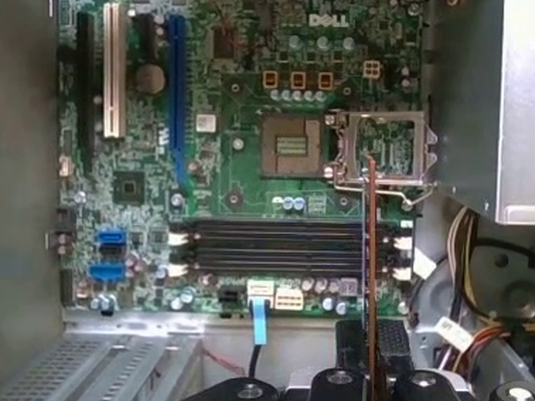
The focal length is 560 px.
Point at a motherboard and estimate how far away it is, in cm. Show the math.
Position in the image: (227, 112)
Edges: (59, 130), (424, 138)
Apparent size = sqrt((424 - 59)^2 + (138 - 130)^2) = 365 px
True size ≈ 24.4 cm
Distance = focal length * true size / apparent size = 560 * 24.4 / 365 = 37.4 cm
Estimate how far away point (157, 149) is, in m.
0.38
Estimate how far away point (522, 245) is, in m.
0.40
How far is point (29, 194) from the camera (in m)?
0.34
